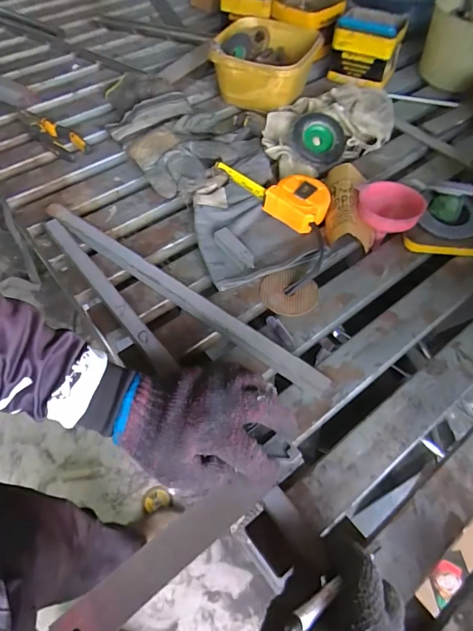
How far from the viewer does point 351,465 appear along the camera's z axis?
1.301ft

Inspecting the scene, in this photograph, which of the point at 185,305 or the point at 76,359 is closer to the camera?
the point at 76,359

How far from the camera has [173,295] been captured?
1.634 feet

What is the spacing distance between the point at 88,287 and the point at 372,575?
42.4cm

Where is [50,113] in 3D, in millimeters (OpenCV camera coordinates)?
(-339, -367, 742)

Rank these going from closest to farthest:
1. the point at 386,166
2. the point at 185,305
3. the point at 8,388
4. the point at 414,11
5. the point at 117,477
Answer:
1. the point at 8,388
2. the point at 185,305
3. the point at 386,166
4. the point at 414,11
5. the point at 117,477

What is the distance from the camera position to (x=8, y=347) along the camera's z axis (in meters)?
0.316

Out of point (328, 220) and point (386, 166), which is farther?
point (386, 166)

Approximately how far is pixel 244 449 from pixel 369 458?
143 millimetres

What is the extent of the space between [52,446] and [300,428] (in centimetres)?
107.6

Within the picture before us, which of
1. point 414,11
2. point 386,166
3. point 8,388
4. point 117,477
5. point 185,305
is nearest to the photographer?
point 8,388

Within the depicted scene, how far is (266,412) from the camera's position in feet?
1.168

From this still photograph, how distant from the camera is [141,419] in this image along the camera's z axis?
348 millimetres

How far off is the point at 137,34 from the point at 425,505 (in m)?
1.039

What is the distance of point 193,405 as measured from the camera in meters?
0.343

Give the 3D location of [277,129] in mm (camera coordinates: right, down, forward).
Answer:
(66, -301, 661)

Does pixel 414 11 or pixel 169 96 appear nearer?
pixel 169 96

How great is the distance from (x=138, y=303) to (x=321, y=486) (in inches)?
11.60

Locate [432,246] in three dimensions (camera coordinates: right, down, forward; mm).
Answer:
(260, -91, 543)

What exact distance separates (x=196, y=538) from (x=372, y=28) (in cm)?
78.3

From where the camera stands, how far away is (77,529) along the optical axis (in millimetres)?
699

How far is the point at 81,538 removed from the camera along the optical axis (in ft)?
2.316

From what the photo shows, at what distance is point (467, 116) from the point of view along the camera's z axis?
71.2 cm
